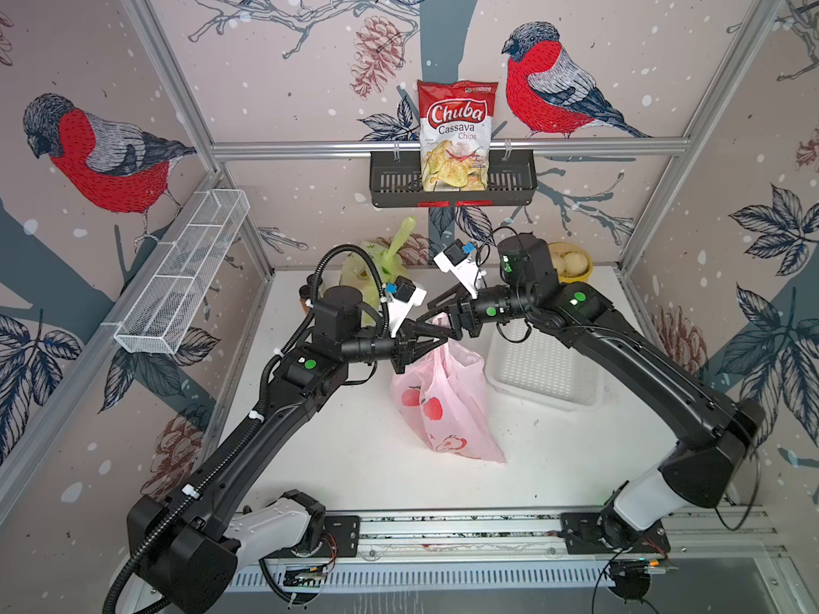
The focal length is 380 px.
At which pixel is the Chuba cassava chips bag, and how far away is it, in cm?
(454, 151), 86.6 cm
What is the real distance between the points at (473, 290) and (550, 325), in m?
0.131
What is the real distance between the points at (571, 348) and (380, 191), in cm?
62.7
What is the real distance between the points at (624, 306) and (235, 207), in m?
1.113
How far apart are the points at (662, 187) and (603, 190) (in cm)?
14.7
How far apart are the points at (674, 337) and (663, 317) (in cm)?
7.5
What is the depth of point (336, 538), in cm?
73.9
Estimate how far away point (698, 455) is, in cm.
43.5
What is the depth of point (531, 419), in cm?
90.3
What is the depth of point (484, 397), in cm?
73.5
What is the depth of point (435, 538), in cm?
75.7
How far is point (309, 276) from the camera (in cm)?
108.4
